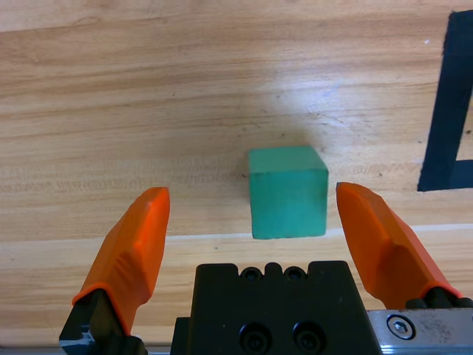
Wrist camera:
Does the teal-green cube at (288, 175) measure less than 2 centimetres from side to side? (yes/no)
no
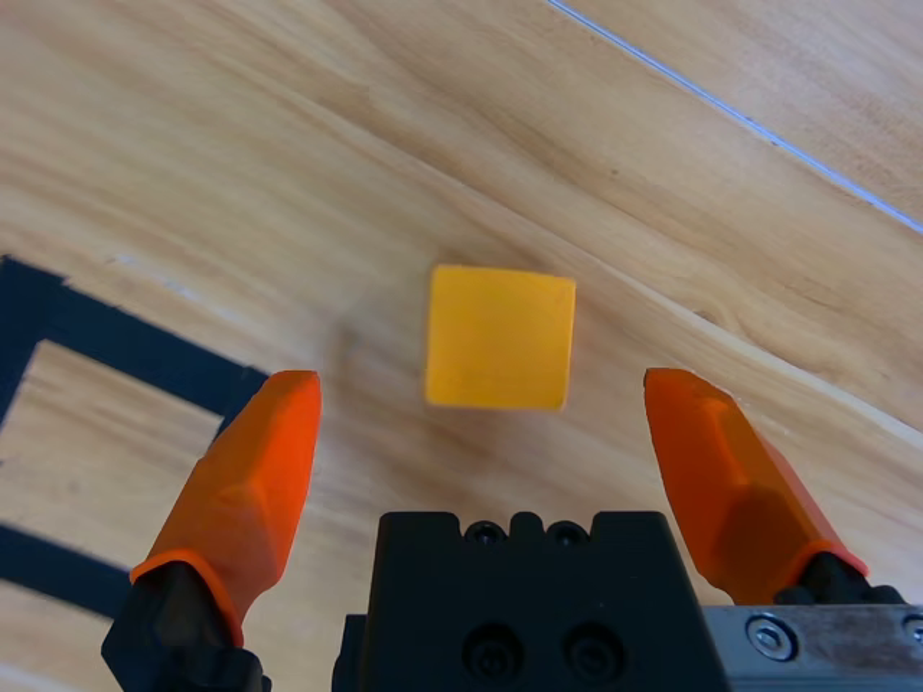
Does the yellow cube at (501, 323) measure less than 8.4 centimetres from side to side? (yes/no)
yes
